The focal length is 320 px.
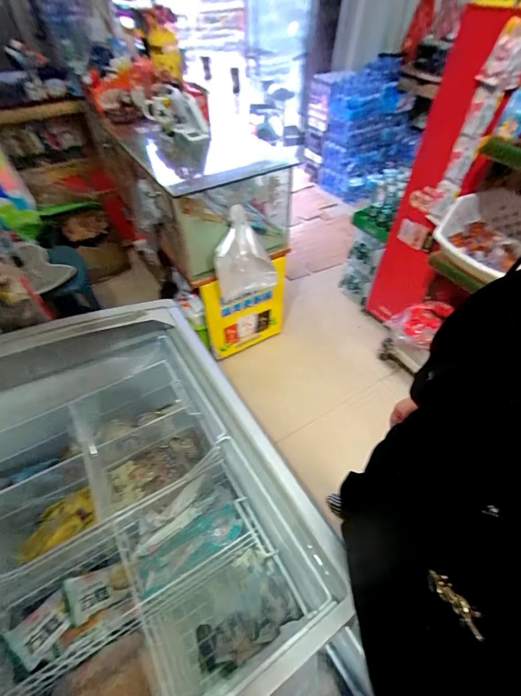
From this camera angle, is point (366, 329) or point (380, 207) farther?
point (366, 329)

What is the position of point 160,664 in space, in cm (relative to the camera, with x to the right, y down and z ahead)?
(-17.5, 56.2, 50.4)

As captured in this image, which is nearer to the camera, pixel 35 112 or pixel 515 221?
pixel 515 221

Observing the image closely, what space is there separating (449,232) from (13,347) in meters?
1.48

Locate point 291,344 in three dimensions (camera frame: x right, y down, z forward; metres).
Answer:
(0.202, -0.005, 2.011)

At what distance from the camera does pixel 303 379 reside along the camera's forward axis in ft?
6.32

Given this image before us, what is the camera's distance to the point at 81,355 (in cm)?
76.8

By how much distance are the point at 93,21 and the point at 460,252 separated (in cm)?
180.1

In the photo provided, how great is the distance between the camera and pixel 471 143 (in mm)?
1113

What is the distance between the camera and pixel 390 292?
5.887 ft

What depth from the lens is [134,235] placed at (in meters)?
2.24

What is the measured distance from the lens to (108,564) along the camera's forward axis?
0.69 metres

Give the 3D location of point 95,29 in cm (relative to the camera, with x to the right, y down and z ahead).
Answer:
(-72.7, -138.4, 156.5)

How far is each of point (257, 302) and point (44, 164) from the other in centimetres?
161.8

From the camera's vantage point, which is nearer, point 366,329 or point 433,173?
point 433,173

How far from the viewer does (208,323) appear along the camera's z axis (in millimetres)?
1567

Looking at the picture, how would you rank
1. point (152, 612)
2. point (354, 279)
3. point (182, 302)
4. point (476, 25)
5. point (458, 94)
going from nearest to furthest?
point (152, 612) < point (476, 25) < point (458, 94) < point (182, 302) < point (354, 279)

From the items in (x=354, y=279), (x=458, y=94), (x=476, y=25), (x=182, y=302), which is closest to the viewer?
(x=476, y=25)

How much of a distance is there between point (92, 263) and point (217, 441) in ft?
6.76

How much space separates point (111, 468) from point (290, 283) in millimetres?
1757

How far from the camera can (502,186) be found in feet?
3.88

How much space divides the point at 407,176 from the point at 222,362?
1282 millimetres

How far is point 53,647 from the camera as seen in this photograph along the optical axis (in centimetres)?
55.1
